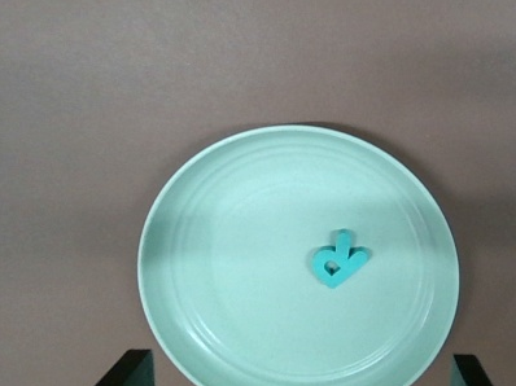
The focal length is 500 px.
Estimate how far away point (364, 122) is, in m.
0.311
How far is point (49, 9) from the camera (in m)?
0.302
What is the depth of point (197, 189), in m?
0.313
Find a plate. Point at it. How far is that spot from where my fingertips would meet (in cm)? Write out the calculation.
Where the fingertips would meet: at (303, 379), depth ≈ 16.4 cm
Plate: at (280, 209), depth ≈ 32.1 cm
Ahead = object depth - fingertip depth = 32.1 - 16.4 = 15.7 cm
Right of the fingertips ≈ -2.4 cm
Down from the fingertips ≈ -5.0 cm
Distance = √(ahead² + right² + down²) = √(15.7² + (-2.4)² + (-5.0)²) = 16.7 cm
